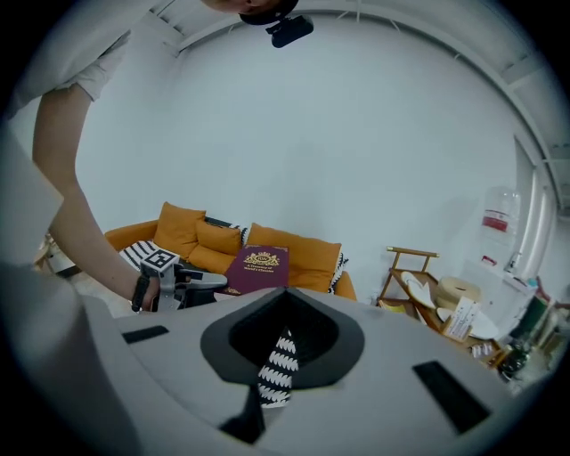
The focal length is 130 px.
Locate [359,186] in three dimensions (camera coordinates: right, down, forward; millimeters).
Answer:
(421, -206, 736)

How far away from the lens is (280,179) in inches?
32.97

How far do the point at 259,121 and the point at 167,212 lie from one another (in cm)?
103.0

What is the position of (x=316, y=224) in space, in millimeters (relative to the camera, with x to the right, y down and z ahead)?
(177, 22, 833)

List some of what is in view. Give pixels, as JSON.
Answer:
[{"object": "book", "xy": [259, 270]}]

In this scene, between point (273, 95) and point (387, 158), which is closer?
point (387, 158)

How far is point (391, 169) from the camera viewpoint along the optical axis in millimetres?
671

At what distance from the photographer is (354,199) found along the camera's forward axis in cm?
75.4

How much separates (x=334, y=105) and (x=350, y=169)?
17.36 inches

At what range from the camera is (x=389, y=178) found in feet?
2.24

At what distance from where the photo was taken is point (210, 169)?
941 millimetres

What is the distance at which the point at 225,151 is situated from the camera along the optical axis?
35.09 inches

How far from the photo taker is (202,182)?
97.6 centimetres

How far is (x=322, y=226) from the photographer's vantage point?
825 mm

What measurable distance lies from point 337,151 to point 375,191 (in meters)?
0.32

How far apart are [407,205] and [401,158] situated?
0.29m

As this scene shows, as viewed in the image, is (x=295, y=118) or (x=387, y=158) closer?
(x=387, y=158)
